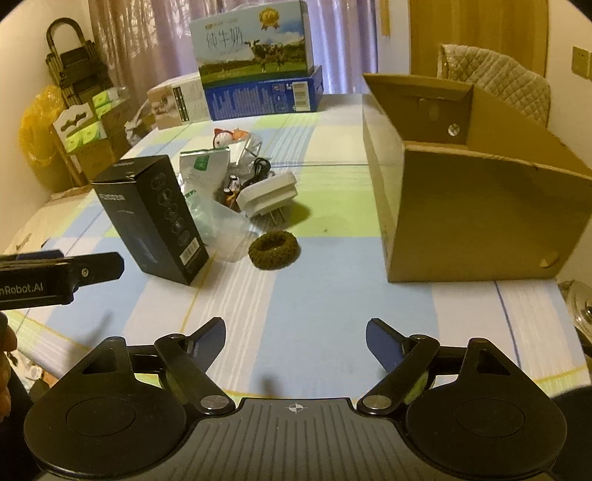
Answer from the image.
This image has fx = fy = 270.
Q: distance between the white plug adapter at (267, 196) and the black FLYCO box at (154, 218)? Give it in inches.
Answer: 5.0
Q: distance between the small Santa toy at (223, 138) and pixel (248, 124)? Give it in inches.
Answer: 6.7
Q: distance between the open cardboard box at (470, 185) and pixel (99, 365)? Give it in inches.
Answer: 8.8
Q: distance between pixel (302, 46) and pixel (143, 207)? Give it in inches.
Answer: 21.3
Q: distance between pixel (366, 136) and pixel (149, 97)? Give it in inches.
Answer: 24.8
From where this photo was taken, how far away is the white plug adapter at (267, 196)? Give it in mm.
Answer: 297
